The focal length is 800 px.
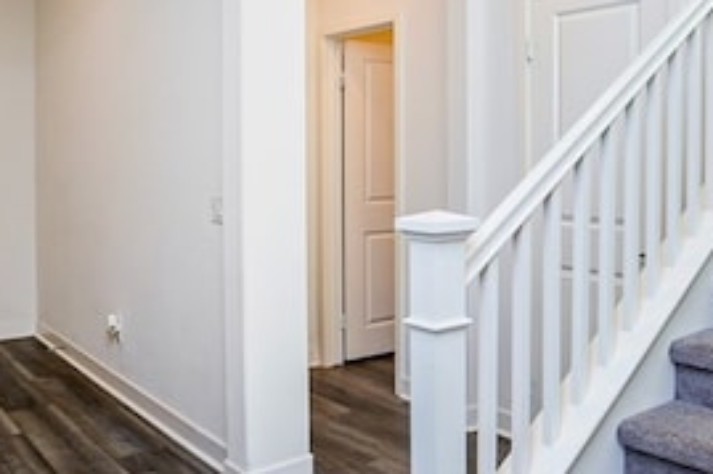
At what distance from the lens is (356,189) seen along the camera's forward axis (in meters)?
4.84

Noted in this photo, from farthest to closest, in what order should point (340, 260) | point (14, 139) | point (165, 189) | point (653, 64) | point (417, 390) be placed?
point (14, 139), point (340, 260), point (165, 189), point (653, 64), point (417, 390)

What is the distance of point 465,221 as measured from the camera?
175 cm

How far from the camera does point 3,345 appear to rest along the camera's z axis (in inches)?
224

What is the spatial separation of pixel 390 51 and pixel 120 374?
240cm

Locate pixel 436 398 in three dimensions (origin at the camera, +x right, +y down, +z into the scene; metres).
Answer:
(0.19, 0.36, 1.80)

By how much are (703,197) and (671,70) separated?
1.53 feet

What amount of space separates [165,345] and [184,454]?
1.71 ft

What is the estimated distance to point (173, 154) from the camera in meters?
3.72

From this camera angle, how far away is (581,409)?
2109mm

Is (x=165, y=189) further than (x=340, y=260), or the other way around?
(x=340, y=260)

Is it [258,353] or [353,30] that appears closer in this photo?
[258,353]

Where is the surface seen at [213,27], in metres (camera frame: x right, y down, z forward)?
(-0.56, -0.86, 3.30)

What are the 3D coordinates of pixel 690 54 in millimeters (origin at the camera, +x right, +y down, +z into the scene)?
(1126, -615, 2501)

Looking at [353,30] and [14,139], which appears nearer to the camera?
[353,30]

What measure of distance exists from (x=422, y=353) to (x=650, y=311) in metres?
0.89

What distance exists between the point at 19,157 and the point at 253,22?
11.0 feet

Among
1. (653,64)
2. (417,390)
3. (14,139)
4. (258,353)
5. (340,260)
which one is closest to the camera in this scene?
(417,390)

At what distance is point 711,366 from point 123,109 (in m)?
3.20

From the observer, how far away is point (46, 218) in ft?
18.4

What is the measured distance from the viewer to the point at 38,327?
19.3ft

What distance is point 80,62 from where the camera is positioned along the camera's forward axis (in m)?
4.90

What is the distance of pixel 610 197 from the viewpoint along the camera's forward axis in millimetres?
2098
